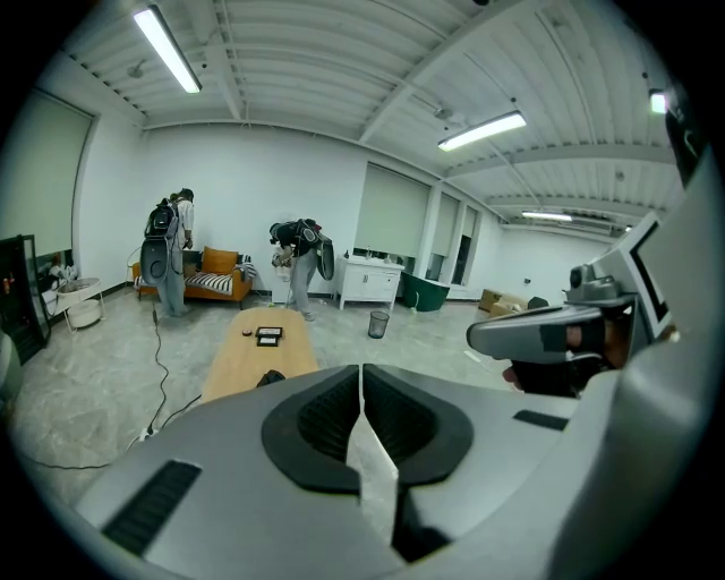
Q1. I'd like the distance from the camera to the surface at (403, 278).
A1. Approx. 2.96 m

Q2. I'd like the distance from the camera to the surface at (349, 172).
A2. Approx. 2.42 m

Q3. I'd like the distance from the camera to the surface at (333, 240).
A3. Approx. 2.63 m

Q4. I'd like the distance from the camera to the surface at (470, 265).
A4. Approx. 4.08 m

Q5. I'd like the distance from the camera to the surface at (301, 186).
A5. Approx. 2.22 m

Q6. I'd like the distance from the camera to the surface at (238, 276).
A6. Approx. 1.74 m

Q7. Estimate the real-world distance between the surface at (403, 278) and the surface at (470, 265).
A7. Approx. 2.46 m

